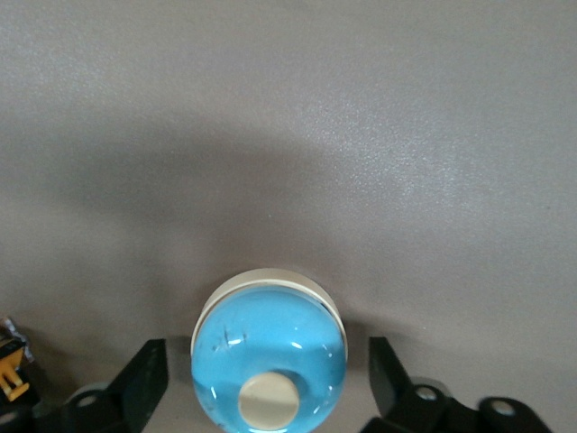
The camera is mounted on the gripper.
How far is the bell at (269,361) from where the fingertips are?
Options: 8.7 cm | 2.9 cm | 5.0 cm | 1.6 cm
5.0 cm
